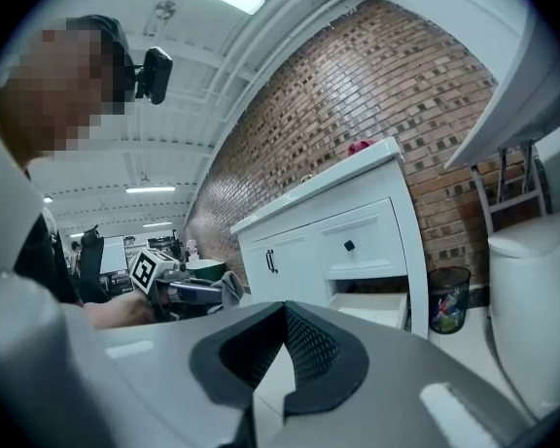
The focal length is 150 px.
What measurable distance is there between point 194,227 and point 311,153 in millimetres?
4153

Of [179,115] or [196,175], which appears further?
[196,175]

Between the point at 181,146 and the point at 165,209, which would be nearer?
the point at 181,146

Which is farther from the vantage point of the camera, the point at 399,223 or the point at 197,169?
the point at 197,169

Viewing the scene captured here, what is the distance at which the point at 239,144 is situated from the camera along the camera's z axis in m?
1.837

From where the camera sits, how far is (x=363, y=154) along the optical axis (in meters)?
0.348

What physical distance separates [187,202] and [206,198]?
181.1 centimetres

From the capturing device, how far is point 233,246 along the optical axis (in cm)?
217.1

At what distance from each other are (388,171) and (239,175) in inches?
71.27

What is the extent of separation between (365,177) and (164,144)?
328.3 centimetres

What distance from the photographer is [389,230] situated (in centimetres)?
34.6

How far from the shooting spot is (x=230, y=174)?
81.27 inches

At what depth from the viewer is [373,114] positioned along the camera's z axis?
2.239ft

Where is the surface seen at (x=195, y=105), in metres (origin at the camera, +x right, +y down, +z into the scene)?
(-1.245, -1.758, 1.685)

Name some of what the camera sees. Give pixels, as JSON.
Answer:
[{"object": "small bin", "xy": [449, 300]}]

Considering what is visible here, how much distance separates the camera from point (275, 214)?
0.686 metres

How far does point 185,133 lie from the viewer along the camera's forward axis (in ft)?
7.171

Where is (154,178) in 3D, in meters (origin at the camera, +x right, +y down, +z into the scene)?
(-3.094, -1.148, 2.937)
